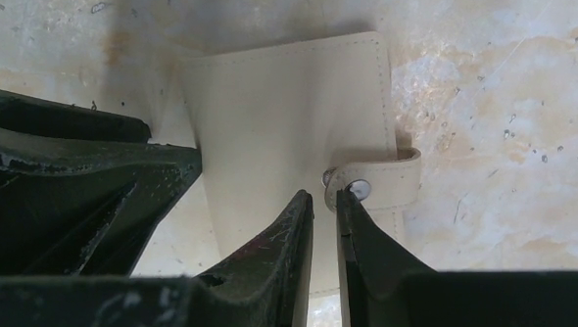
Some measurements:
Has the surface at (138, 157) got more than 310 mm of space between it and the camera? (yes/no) no
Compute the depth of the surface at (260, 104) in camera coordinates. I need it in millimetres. about 163 mm
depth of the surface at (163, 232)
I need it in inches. about 7.8 in
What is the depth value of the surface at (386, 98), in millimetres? about 159 mm
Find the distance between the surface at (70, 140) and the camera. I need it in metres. about 0.114 m
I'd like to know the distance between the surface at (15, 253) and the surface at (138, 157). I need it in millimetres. about 39 mm
